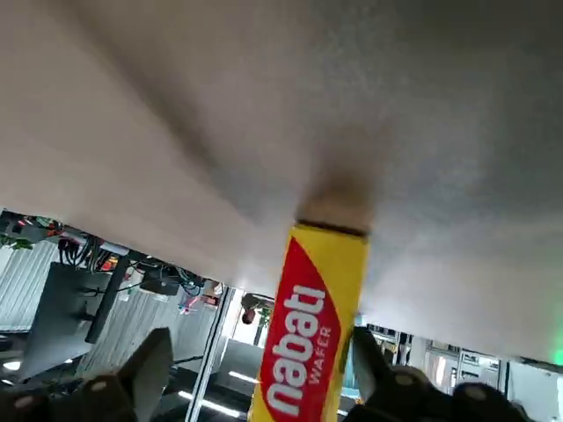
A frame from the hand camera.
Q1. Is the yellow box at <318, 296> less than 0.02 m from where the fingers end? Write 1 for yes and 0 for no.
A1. 0

